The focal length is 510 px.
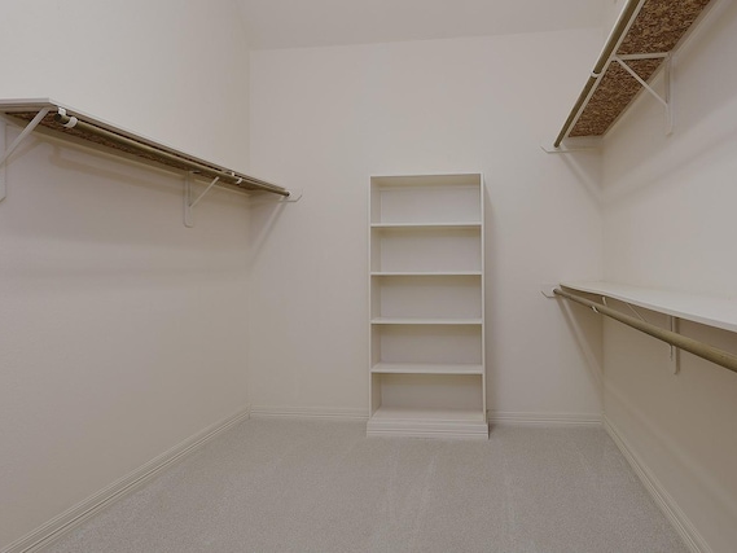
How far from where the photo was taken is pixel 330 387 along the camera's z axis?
11.4ft

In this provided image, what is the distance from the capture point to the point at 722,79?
5.22ft

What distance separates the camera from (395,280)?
345 centimetres

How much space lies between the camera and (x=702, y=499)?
1.69 meters

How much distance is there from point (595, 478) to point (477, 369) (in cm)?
92

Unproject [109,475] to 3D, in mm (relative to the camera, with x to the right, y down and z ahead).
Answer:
(-1079, 830, 2107)

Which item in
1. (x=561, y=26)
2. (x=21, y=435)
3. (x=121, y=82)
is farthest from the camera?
(x=561, y=26)

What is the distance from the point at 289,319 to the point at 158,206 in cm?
132

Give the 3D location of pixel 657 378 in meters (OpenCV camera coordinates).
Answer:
(1.21, 0.43, 2.17)

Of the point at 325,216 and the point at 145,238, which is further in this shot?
the point at 325,216

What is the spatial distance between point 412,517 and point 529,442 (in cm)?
118

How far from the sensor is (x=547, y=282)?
3.28 metres

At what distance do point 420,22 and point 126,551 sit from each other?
3.25 meters

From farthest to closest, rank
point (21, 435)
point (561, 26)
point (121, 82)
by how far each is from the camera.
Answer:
point (561, 26), point (121, 82), point (21, 435)

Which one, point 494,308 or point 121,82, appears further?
point 494,308

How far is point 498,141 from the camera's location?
3329 mm

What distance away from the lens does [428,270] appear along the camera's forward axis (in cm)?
339

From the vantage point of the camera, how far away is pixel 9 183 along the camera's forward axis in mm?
1649

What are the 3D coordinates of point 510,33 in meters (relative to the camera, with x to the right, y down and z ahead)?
(0.91, -1.56, 3.30)

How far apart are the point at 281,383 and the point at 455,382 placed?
118 centimetres

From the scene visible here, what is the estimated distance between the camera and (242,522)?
1.97m

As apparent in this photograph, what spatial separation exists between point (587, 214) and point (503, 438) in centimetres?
148

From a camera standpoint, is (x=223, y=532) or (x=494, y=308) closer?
(x=223, y=532)
